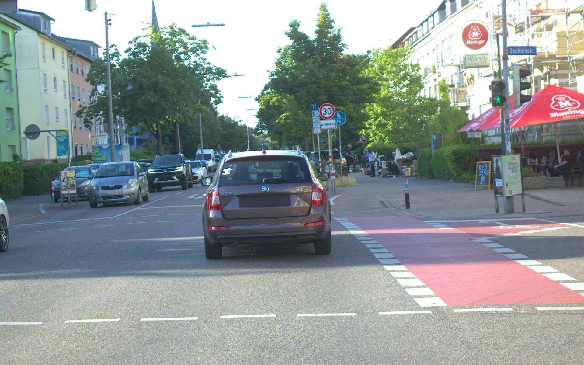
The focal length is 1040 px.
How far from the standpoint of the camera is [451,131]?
1742 inches

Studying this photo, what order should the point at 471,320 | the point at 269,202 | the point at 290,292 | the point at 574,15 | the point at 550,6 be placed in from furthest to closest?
the point at 550,6, the point at 574,15, the point at 269,202, the point at 290,292, the point at 471,320

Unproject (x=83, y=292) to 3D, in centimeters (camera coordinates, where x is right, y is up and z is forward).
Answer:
(-227, -124, 1142)

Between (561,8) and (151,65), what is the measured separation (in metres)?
33.3

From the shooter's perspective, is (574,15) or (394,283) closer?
(394,283)

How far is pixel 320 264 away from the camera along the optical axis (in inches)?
521

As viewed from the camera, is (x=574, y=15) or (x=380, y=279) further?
(x=574, y=15)

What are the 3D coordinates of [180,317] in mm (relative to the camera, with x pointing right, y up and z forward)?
(-991, -1242, 9387)

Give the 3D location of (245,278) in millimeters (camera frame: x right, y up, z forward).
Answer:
(-518, -1145, 12108)

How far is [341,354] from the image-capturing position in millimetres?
7655

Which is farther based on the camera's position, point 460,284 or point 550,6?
point 550,6

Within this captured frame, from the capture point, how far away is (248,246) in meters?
13.0

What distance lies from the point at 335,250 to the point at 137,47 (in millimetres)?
55971

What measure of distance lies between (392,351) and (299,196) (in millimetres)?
5444

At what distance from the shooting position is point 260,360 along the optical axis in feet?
24.3

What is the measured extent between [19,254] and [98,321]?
7.80 meters

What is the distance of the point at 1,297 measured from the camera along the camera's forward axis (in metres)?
11.3

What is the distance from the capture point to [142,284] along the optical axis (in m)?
11.8

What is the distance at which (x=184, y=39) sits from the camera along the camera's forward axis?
7154cm

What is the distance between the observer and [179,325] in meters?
9.03

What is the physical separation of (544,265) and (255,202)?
3581 millimetres

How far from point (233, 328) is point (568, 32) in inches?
1539

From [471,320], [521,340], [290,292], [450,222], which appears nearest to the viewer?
[521,340]
